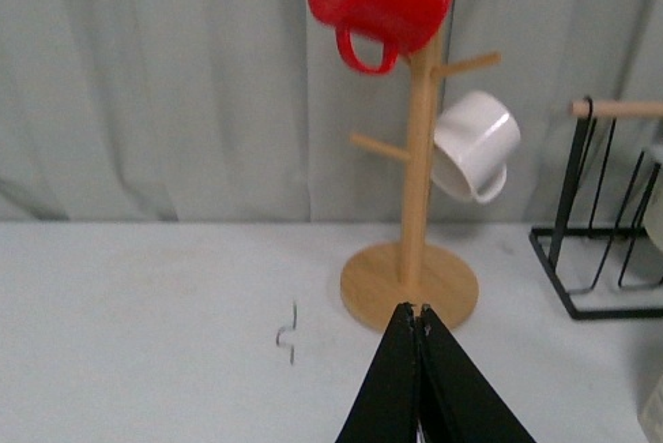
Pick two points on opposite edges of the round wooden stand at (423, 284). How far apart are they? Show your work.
Actual size ≈ 12.5 cm
Endpoints: (342, 288), (477, 283)
Apparent size = √((477 - 342)² + (288 - 283)²) = 135 px
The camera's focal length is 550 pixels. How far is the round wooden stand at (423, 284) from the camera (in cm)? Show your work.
Depth = focal length × actual size / apparent size = 550 × 12.5 / 135 = 50.9 cm
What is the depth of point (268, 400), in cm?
40.7
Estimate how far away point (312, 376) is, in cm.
42.6
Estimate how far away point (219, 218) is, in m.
0.601
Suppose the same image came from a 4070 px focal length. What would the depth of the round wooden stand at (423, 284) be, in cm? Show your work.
Depth = focal length × actual size / apparent size = 4070 × 12.5 / 135 = 376.9 cm
